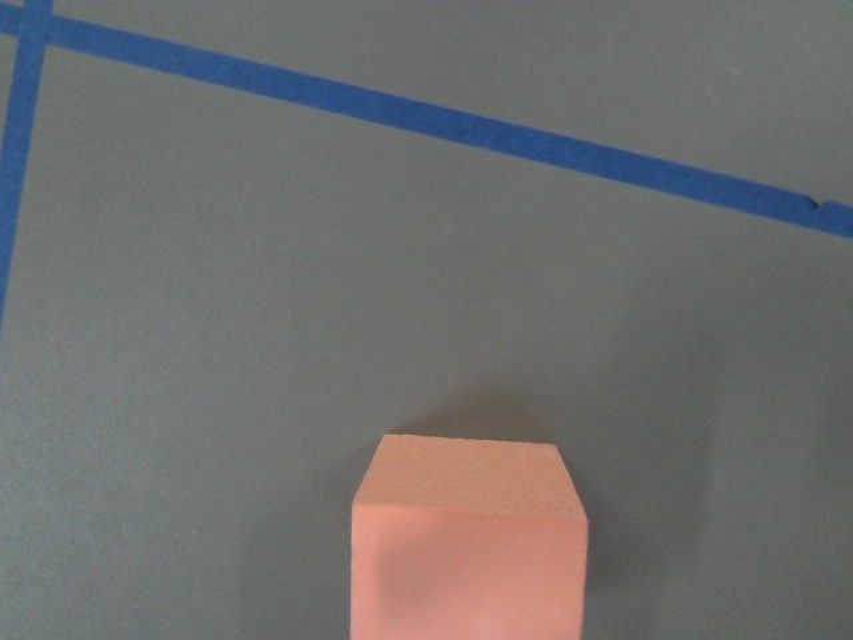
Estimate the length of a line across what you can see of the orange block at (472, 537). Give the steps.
True size ≈ 5.4 cm
Opposite edges: (352, 537), (587, 537)
Apparent size = 587 - 352 = 235 px
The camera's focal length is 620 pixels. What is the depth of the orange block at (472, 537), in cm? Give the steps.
Distance from the camera = focal length · true size / apparent size = 620 · 5.4 / 235 = 14.2 cm
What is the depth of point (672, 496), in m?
0.201
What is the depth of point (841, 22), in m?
0.179
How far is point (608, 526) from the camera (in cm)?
20.4
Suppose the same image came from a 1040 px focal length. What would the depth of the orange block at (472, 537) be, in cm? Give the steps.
Distance from the camera = focal length · true size / apparent size = 1040 · 5.4 / 235 = 23.9 cm
